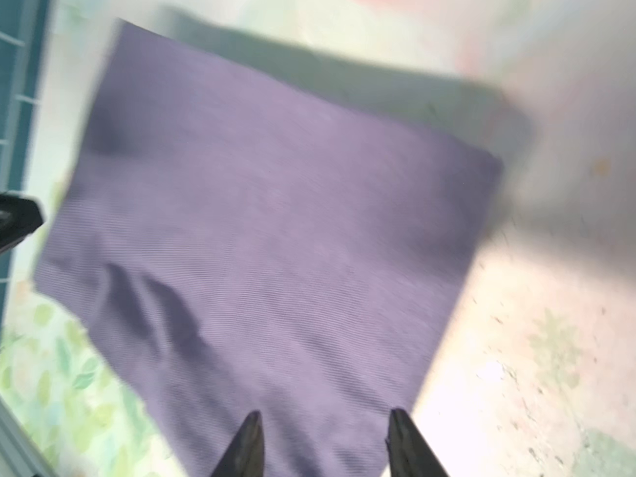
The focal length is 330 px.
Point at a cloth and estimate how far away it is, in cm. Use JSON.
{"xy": [277, 236], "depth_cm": 20.9}
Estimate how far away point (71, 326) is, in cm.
36.3
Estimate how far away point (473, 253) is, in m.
0.175
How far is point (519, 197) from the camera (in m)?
0.166
